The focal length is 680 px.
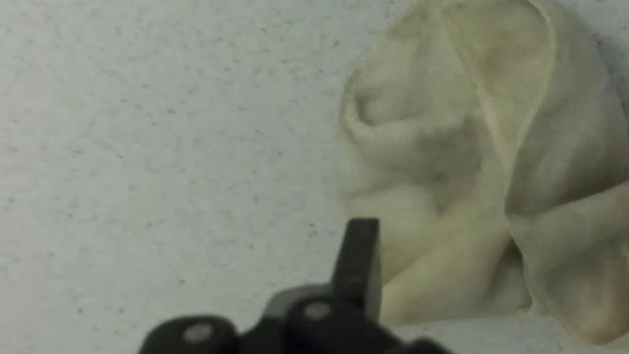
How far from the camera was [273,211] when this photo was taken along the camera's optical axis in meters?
0.341

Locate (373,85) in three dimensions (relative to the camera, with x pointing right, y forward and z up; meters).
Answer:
(0.026, 0.301, 0.041)

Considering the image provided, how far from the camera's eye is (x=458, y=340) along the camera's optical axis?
0.358 m

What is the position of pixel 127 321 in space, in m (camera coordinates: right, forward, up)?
(-0.095, 0.378, -0.075)

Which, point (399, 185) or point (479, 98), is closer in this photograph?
point (479, 98)

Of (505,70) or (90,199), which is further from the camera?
(90,199)

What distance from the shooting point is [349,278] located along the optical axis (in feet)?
0.428

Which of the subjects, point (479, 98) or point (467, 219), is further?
point (467, 219)

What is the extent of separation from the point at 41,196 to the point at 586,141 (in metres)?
0.255

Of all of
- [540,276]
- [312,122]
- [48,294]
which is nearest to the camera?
[540,276]

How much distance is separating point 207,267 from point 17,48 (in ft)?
0.432

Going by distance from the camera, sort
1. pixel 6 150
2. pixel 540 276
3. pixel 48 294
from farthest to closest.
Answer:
pixel 48 294, pixel 6 150, pixel 540 276

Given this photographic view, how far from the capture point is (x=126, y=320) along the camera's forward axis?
0.377 meters

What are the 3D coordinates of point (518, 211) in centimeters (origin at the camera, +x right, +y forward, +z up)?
(7.8, 25.3, -1.3)

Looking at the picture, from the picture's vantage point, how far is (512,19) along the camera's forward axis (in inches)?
10.10

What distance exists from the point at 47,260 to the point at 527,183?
24.3cm

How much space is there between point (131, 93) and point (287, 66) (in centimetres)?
7.2

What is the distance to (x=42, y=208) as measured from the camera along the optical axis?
35.6 cm

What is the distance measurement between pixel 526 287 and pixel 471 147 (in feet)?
0.241

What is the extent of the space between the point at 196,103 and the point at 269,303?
0.354 feet

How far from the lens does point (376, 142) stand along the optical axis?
0.297 meters

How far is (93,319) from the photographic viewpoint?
0.379 m

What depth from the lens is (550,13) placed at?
232mm
